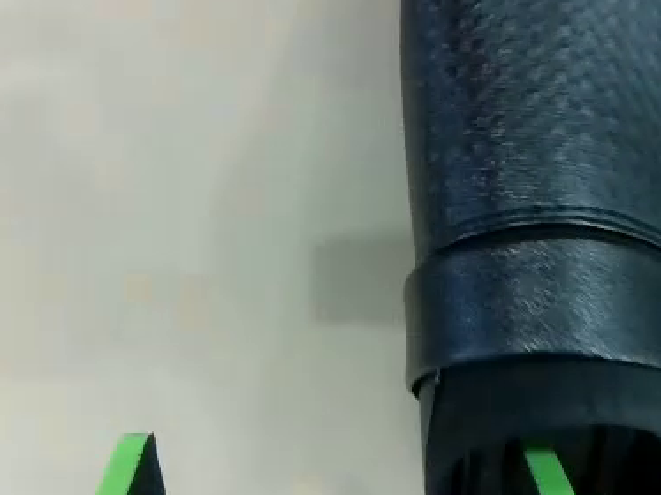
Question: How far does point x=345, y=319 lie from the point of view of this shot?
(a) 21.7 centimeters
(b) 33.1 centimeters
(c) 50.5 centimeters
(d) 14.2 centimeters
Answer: a

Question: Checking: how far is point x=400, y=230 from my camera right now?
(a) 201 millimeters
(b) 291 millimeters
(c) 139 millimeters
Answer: a

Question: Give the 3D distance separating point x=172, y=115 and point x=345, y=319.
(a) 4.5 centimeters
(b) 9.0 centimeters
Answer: b

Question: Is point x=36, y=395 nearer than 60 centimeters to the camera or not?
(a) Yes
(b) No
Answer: a

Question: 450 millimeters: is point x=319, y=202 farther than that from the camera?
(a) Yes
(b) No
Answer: b

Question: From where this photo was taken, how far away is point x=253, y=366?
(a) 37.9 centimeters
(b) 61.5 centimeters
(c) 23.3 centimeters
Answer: c

